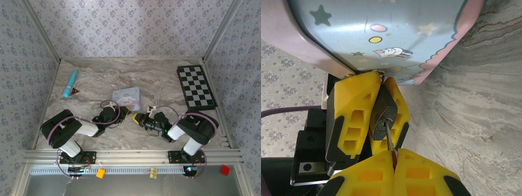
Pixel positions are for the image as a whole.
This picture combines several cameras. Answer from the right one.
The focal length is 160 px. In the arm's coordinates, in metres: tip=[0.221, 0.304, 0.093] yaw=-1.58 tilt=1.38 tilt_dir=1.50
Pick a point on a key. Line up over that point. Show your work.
Key: at (390, 141)
Where the gripper would land: (503, 141)
Error right in the picture ≈ -0.010 m
Error up in the picture ≈ 0.005 m
Picture right, in the arm's axes = (cos(yaw), sin(yaw)) = (cos(-1.58), sin(-1.58)) = (-0.009, -1.000)
Picture up, in the arm's axes = (-sin(yaw), cos(yaw)) = (1.000, -0.009)
Move = error right × picture right + error up × picture up = -0.010 × (-0.009, -1.000) + 0.005 × (1.000, -0.009) = (0.005, 0.010) m
Target = tip + move = (0.221, 0.304) + (0.005, 0.010) = (0.226, 0.314) m
Distance to move = √(0.005² + 0.010²) = 0.011 m
Lined up before the move (within 0.02 m)? 0.011 < 0.02, so yes
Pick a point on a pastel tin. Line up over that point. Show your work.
Pastel tin: at (383, 32)
Where the gripper would land: (503, 141)
Error right in the picture ≈ 0.001 m
Error up in the picture ≈ 0.069 m
Picture right, in the arm's axes = (cos(yaw), sin(yaw)) = (cos(-1.58), sin(-1.58)) = (-0.009, -1.000)
Picture up, in the arm's axes = (-sin(yaw), cos(yaw)) = (1.000, -0.009)
Move = error right × picture right + error up × picture up = 0.001 × (-0.009, -1.000) + 0.069 × (1.000, -0.009) = (0.069, -0.002) m
Target = tip + move = (0.221, 0.304) + (0.069, -0.002) = (0.290, 0.302) m
Distance to move = √(0.069² + (-0.002)²) = 0.069 m
Lined up before the move (within 0.02 m)? 0.069 ≥ 0.02, so no
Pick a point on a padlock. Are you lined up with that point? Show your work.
Padlock: at (382, 116)
Where the gripper would land: (503, 141)
Error right in the picture ≈ -0.020 m
Error up in the picture ≈ 0.018 m
Picture right, in the arm's axes = (cos(yaw), sin(yaw)) = (cos(-1.58), sin(-1.58)) = (-0.009, -1.000)
Picture up, in the arm's axes = (-sin(yaw), cos(yaw)) = (1.000, -0.009)
Move = error right × picture right + error up × picture up = -0.020 × (-0.009, -1.000) + 0.018 × (1.000, -0.009) = (0.018, 0.020) m
Target = tip + move = (0.221, 0.304) + (0.018, 0.020) = (0.239, 0.324) m
Distance to move = √(0.018² + 0.020²) = 0.027 m
Lined up (within 0.02 m)? 0.027 ≥ 0.02, so no
